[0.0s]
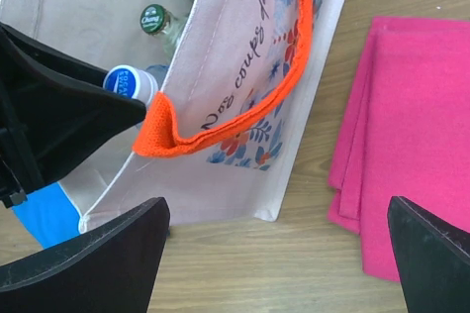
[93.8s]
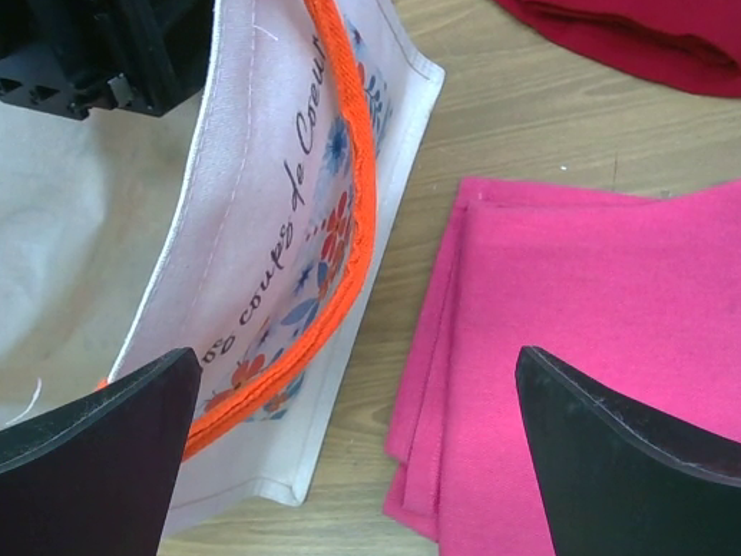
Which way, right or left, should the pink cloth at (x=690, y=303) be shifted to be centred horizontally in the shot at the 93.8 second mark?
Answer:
Left
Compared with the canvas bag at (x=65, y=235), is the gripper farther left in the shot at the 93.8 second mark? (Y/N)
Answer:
N
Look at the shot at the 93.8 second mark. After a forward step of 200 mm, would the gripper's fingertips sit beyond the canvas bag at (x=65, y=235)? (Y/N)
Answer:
Y
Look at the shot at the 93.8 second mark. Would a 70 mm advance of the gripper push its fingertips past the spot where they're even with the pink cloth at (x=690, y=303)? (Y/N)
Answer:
N
